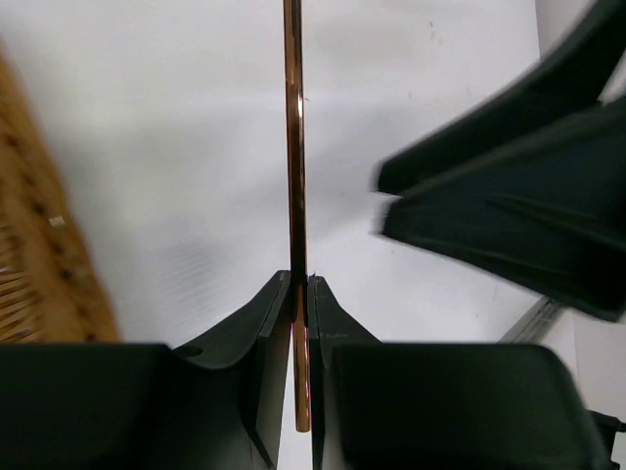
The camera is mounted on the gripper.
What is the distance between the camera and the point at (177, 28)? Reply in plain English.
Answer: 238 mm or so.
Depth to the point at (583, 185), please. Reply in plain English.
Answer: Roughly 115 mm.
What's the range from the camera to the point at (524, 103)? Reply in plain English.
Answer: Looks like 145 mm.
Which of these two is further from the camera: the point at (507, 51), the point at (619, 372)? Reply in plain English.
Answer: Probably the point at (619, 372).
